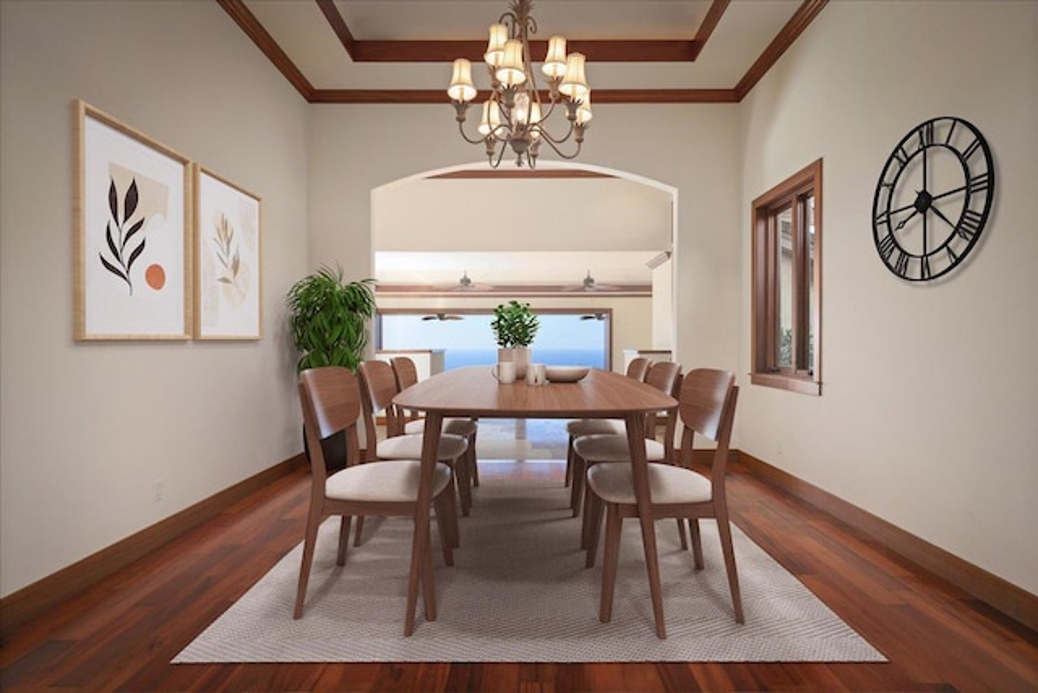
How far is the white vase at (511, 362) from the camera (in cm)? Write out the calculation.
Edge pixels: (510, 347), (510, 383)
Physical size ~ 17.4 cm
Size in pixels = 383 - 347 = 36 px
Focal length ~ 570 px
Depth = focal length * physical size / size in pixels = 570 * 17.4 / 36 = 275.5 cm
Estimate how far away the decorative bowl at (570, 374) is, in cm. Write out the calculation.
Edge pixels: (544, 372), (589, 372)
Physical size ~ 21.1 cm
Size in pixels = 589 - 544 = 45 px
Depth = focal length * physical size / size in pixels = 570 * 21.1 / 45 = 267.3 cm
